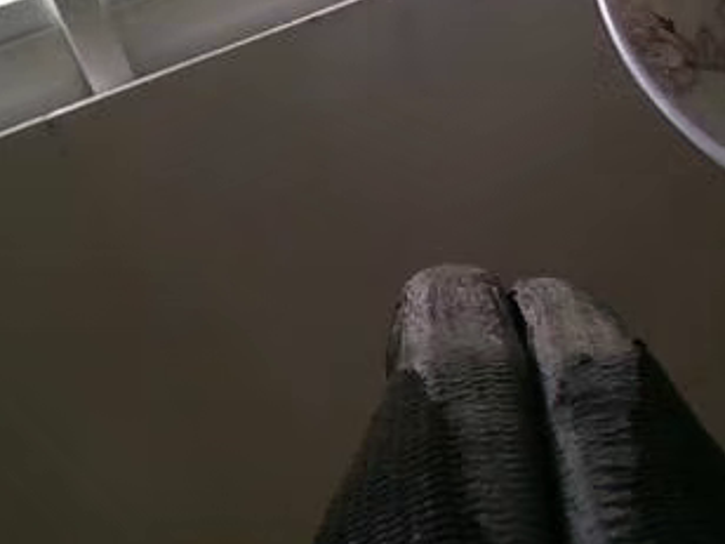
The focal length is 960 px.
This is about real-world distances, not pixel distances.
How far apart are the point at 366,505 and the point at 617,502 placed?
0.017 meters

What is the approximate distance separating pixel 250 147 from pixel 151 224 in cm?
5.1

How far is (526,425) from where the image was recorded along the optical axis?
70 millimetres

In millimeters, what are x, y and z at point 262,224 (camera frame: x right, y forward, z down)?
(-42, 404, -20)

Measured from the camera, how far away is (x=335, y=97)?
0.407 metres

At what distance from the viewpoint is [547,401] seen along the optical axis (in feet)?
0.236

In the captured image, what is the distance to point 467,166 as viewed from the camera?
0.430 m

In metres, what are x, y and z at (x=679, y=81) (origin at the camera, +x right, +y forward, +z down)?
(0.075, 0.218, -0.045)

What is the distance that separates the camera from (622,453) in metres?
0.066

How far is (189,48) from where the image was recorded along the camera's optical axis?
0.463 metres

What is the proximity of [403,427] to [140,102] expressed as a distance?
1.095 ft

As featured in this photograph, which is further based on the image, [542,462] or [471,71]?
[471,71]

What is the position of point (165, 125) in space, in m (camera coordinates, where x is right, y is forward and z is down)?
(-0.078, 0.387, -0.059)

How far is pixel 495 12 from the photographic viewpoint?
1.389 ft

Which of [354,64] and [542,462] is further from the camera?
[354,64]

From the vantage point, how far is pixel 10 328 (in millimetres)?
380

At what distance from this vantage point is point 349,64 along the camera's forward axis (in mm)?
407

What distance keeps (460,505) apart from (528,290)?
30 mm

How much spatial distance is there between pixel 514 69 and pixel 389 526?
1.270 ft

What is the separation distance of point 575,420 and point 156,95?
339 mm
